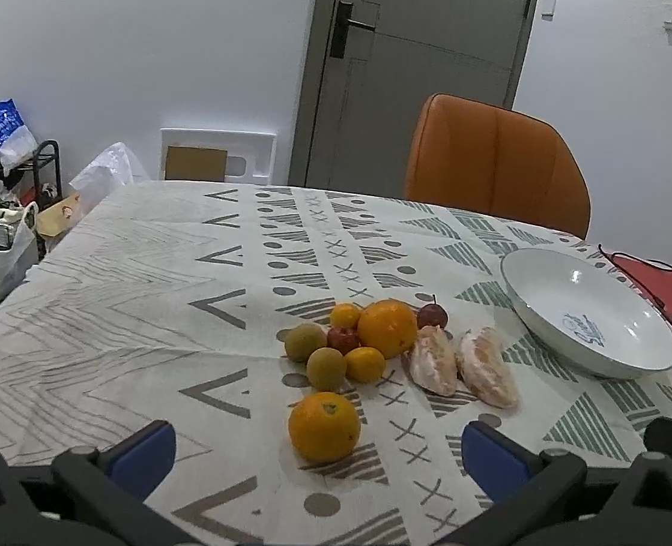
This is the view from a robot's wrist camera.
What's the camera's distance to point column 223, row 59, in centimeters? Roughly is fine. The z-distance from the camera to point column 223, row 59 is 155 cm.
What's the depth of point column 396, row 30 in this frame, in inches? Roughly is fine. From the lens, point column 396, row 30 is about 62 in away.
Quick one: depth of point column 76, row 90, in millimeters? Measured from the camera, point column 76, row 90 is 1488 mm away.
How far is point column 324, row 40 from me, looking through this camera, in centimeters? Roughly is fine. Seen from the camera, point column 324, row 40 lies at a depth of 156 cm.
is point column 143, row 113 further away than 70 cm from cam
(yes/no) yes
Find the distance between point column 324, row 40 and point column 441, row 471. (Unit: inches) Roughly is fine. The distance from point column 324, row 40 to point column 441, row 471 is 66 in.
